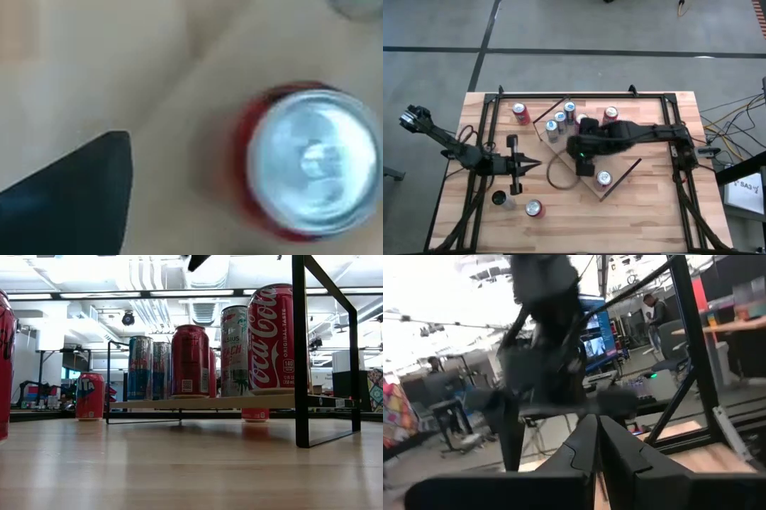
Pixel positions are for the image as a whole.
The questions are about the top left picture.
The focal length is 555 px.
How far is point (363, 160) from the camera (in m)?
0.214
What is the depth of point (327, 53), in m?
0.351
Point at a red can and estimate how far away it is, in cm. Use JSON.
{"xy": [310, 160], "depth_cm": 20.8}
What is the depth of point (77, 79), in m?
0.350
